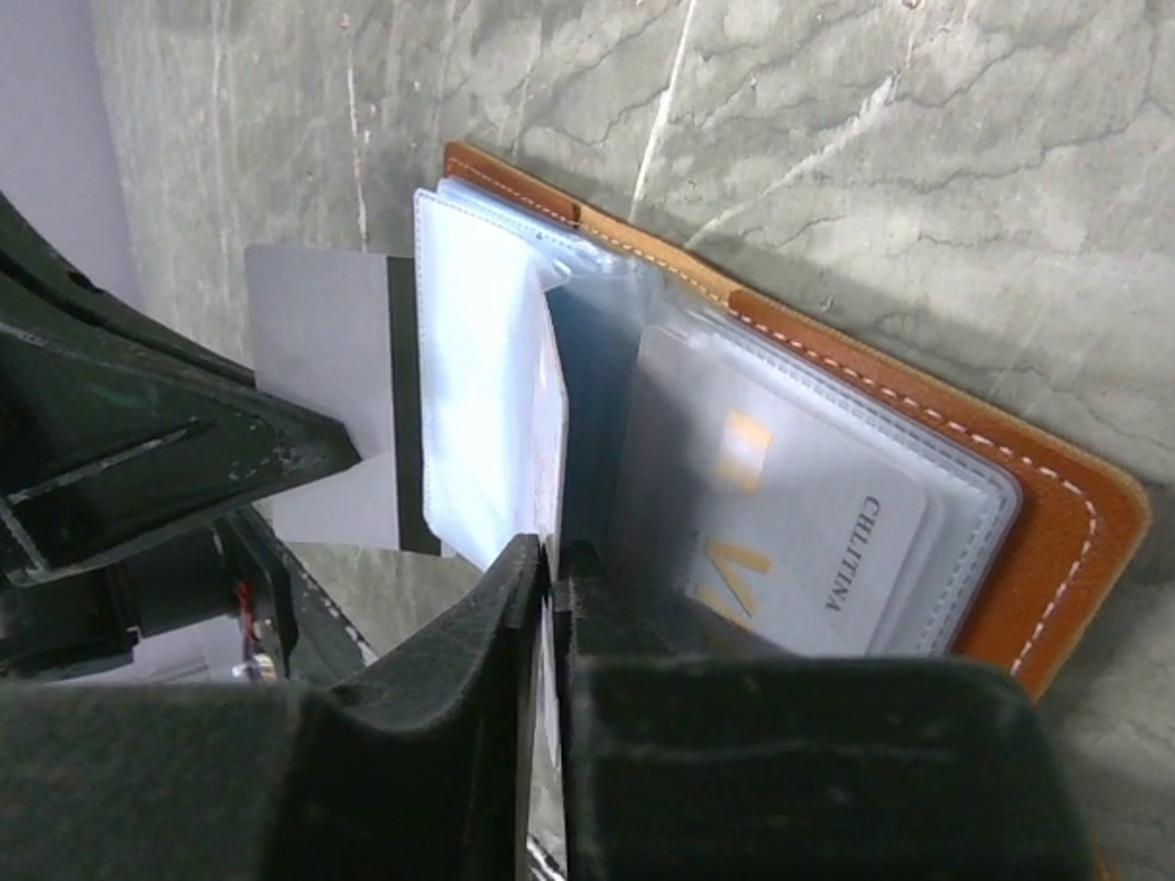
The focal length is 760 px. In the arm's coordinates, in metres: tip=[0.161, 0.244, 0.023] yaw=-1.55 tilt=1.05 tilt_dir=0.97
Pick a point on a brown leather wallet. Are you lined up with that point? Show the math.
Brown leather wallet: pixel (1083, 517)
Going straight down, the gripper lands at: (625, 527)
Gap right in the picture ≈ 0.083 m
Gap up in the picture ≈ 0.033 m
Picture right, in the arm's axes = (cos(yaw), sin(yaw)) = (cos(-1.55), sin(-1.55)) = (0.021, -1.000)
Picture up, in the arm's axes = (-sin(yaw), cos(yaw)) = (1.000, 0.021)
Move = gap right × picture right + gap up × picture up = 0.083 × (0.021, -1.000) + 0.033 × (1.000, 0.021) = (0.035, -0.082) m
Goal = tip + move = (0.161, 0.244) + (0.035, -0.082) = (0.196, 0.162) m
Distance to move = √(0.035² + (-0.082)²) = 0.089 m
Lined up (within 0.02 m)? 0.089 ≥ 0.02, so no
